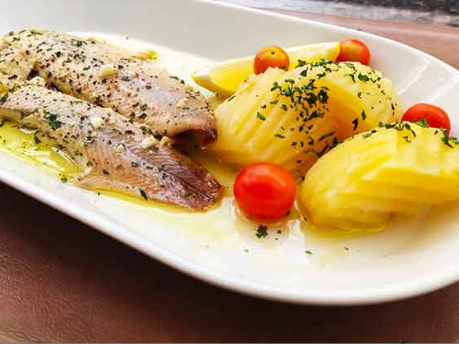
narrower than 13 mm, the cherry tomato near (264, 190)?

no

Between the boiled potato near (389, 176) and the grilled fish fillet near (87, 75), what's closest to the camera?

the boiled potato

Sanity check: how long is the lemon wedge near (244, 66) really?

73 mm

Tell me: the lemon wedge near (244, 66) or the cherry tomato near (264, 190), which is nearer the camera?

the cherry tomato

